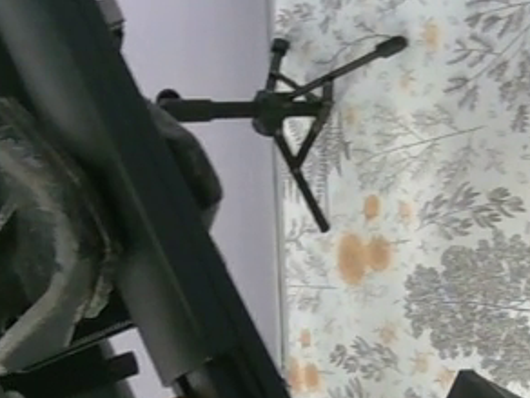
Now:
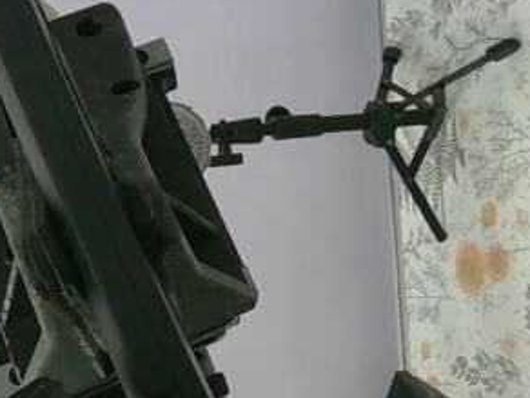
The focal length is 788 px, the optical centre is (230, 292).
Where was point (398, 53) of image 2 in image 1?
[286, 45]
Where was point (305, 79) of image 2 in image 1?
[194, 65]
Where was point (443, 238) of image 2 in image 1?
[326, 229]
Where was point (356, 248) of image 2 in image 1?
[238, 237]
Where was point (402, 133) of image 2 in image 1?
[288, 124]
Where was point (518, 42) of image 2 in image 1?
[405, 40]
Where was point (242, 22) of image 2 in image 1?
[130, 3]
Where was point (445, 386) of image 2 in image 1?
[324, 373]
